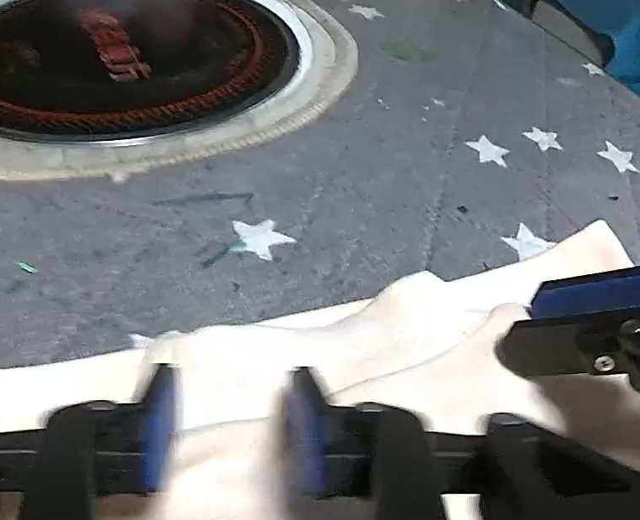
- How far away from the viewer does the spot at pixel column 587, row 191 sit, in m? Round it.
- Looks like 0.31 m.
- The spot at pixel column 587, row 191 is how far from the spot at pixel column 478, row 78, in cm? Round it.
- Estimated: 12 cm.
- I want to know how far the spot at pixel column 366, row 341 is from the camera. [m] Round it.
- 0.19 m from the camera.
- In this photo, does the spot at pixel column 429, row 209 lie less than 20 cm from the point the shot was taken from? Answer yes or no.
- no
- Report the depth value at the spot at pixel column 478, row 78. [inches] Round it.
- I'd say 15 in.
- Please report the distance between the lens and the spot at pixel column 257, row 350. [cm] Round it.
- About 18 cm.
